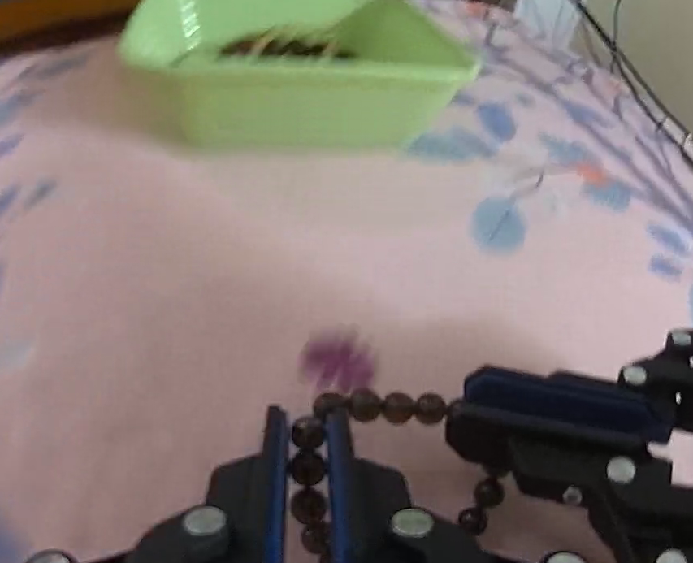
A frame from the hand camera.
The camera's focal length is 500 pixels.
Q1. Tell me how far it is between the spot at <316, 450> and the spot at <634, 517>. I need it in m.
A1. About 0.078 m, straight-line.

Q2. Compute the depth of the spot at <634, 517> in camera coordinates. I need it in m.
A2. About 0.084 m from the camera.

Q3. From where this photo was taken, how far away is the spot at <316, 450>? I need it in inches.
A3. Close to 4.7 in.

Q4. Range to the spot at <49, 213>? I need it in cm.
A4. Roughly 18.6 cm from the viewpoint.

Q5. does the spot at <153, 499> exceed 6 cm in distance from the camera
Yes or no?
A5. yes

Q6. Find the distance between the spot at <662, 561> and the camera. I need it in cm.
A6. Roughly 7.1 cm from the viewpoint.

